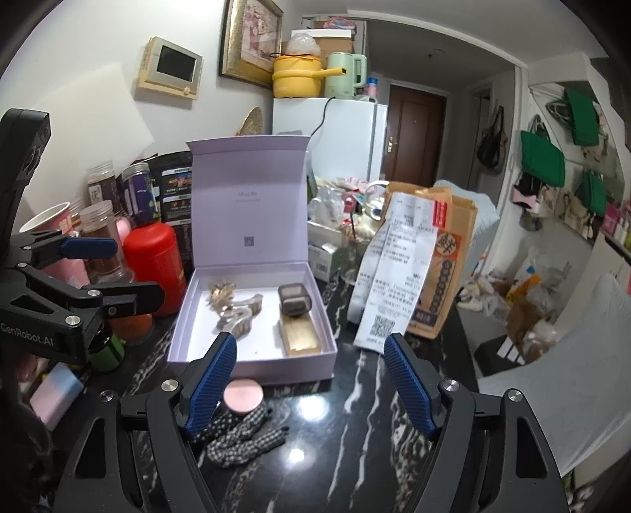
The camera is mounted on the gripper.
Quick one: the black marbled table near x=355, y=434 or pixel x=359, y=296, which is farther out from the camera? Reply in plain English.
=> I'd go with pixel x=359, y=296.
From where the camera sits, does pixel x=289, y=102 lie nearer than pixel x=277, y=319? Return a boolean.
=> false
When you look at this picture and think about how far things are from the camera, which would you say is nearer, pixel x=336, y=211 or pixel x=496, y=409? Reply in plain English.
=> The closer one is pixel x=496, y=409.
